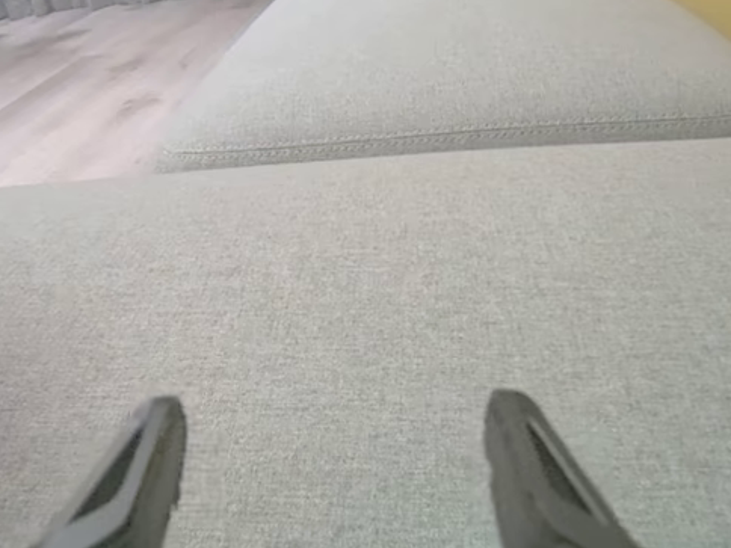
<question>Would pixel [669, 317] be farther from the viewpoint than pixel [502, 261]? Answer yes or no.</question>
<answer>no</answer>
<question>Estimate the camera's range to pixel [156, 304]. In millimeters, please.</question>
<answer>around 293 millimetres</answer>
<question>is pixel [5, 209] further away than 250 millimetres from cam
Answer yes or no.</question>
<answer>yes</answer>
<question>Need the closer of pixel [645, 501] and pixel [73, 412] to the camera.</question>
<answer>pixel [645, 501]</answer>
